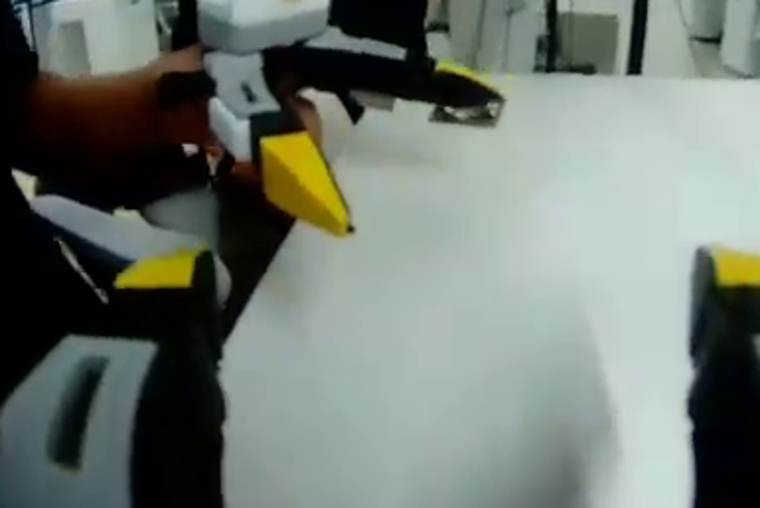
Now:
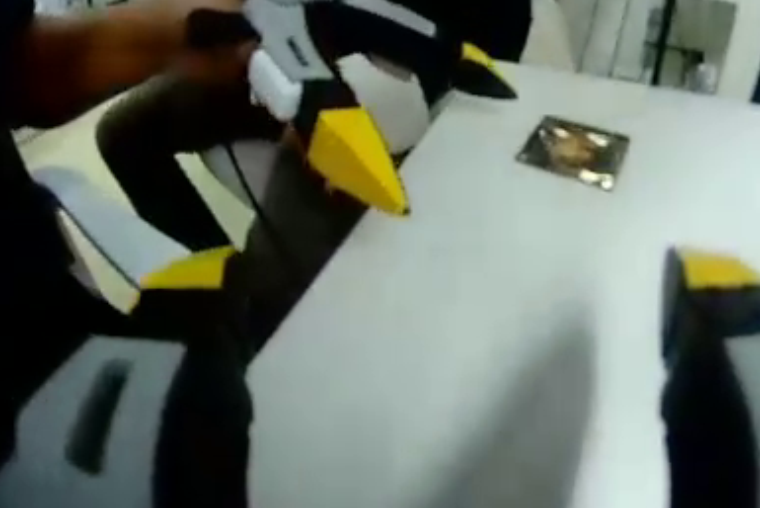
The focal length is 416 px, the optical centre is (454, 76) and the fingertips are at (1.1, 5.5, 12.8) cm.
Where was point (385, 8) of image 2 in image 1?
[353, 44]
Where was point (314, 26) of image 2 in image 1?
[270, 69]
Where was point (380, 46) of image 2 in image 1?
[352, 81]
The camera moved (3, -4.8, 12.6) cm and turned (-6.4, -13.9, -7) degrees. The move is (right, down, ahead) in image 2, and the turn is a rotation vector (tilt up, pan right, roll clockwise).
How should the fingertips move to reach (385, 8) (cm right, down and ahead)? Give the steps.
Match in image 1: (353, 44)
Lens distortion: too large to triangulate
Depth ~ 27.0 cm
Right of the camera = (x - centre x) * depth / focal length = (385 - 454) * 27.0 / 416 = -4.5 cm
Down from the camera = (y - centre y) * depth / focal length = (8 - 76) * 27.0 / 416 = -4.4 cm
Offset = (right, down, depth) - fingertips = (-4.5, -4.4, 27.0) - (1.1, 5.5, 12.8) = (-5.6, -9.9, 14.2) cm
Is that point where the fingertips would close? no
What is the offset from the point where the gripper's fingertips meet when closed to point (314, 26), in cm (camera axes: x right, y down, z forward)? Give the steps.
Match in image 1: (270, 69)
Lens distortion: too large to triangulate
Depth ~ 23.4 cm
Right of the camera ~ -8.2 cm
Down from the camera ~ -2.9 cm
Offset = (right, down, depth) - fingertips = (-8.2, -2.9, 23.4) - (1.1, 5.5, 12.8) = (-9.3, -8.4, 10.6) cm
Is that point where the fingertips would close? no
